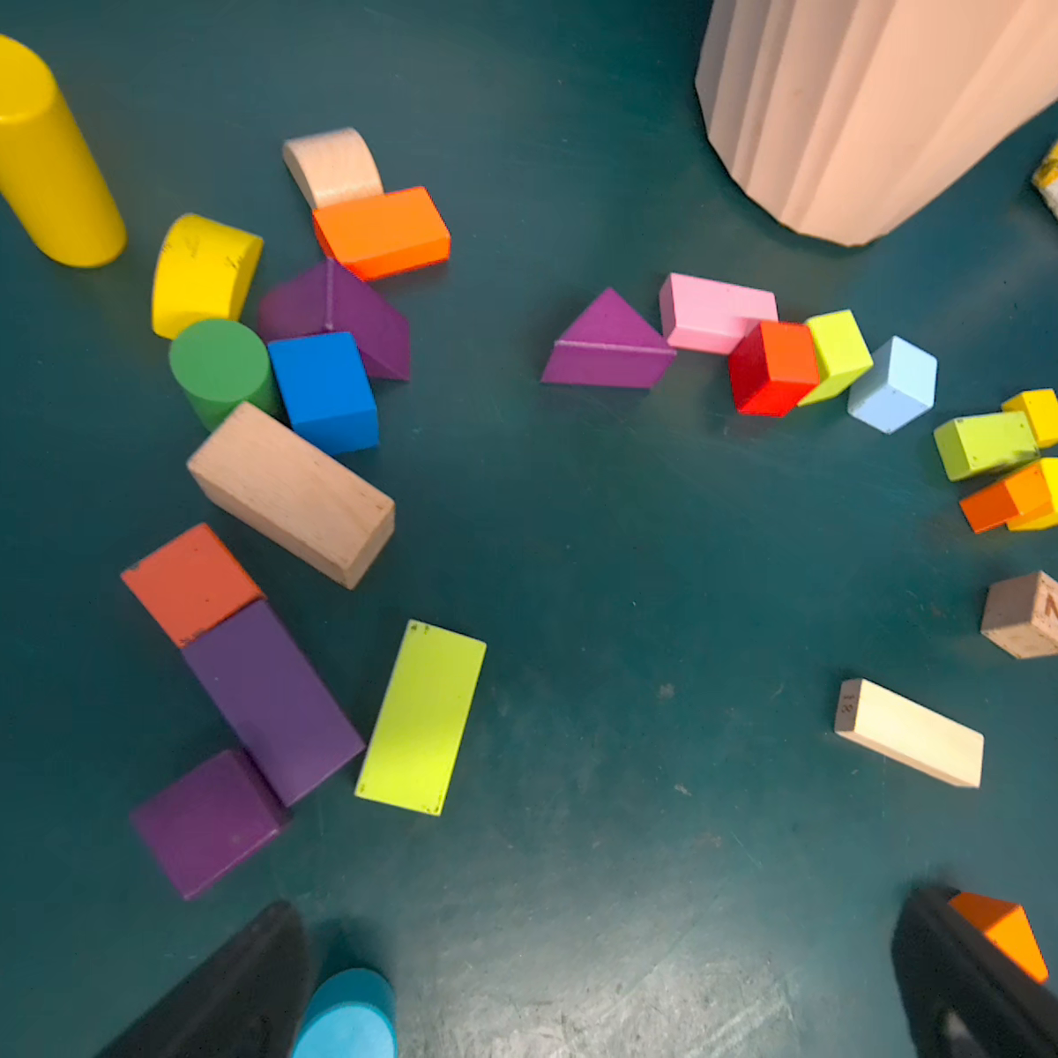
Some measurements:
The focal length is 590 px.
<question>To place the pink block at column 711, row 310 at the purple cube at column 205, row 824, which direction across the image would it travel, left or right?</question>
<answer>Left.</answer>
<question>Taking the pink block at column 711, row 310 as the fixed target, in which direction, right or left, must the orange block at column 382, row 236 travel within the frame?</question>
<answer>Right.</answer>
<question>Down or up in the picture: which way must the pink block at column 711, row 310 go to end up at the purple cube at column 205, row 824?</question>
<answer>Down.</answer>
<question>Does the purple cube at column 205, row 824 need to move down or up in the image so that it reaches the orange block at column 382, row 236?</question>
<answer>Up.</answer>
